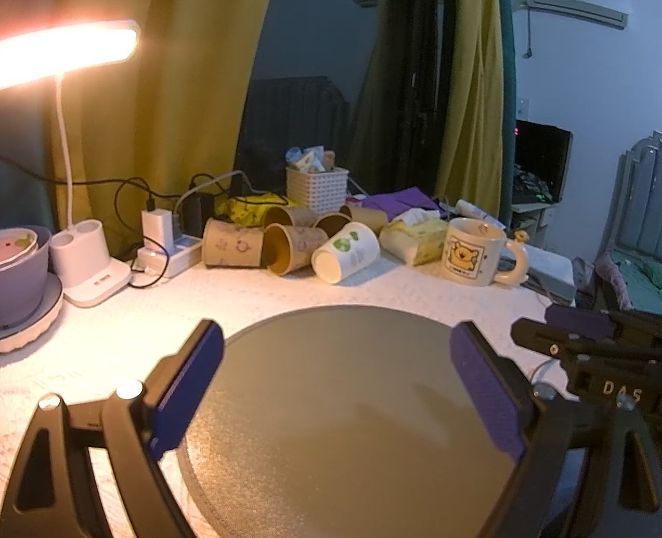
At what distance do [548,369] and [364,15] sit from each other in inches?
50.08

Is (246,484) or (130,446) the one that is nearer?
(130,446)

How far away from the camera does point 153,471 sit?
5.1 centimetres

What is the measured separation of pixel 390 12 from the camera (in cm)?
97.7

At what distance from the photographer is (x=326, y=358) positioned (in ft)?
0.99

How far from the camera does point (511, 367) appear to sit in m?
0.08

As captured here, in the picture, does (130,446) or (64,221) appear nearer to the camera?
(130,446)

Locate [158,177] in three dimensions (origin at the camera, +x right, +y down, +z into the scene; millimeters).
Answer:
(-263, -134, 419)

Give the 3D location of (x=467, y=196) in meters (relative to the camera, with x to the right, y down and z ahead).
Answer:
(0.537, -0.275, 1.149)

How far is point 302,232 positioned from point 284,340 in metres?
0.18

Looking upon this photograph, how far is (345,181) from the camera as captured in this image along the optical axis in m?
0.63

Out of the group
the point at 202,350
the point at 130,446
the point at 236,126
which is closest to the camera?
the point at 130,446

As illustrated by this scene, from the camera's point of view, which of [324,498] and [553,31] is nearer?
[324,498]

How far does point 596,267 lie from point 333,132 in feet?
6.38

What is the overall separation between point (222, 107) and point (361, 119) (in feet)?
2.78

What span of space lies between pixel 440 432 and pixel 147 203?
0.45 m

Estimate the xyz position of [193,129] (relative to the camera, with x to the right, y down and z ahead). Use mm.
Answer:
(-215, -212, 427)

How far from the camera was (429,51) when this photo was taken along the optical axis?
3.271 feet

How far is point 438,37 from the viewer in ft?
3.15

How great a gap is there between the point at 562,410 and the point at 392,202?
68.9cm

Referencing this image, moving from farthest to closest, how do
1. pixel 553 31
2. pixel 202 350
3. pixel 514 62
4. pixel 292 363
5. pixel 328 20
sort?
pixel 553 31 > pixel 514 62 > pixel 328 20 > pixel 292 363 > pixel 202 350

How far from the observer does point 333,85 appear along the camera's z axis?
37.61 inches

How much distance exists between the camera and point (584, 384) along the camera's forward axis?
0.358 feet
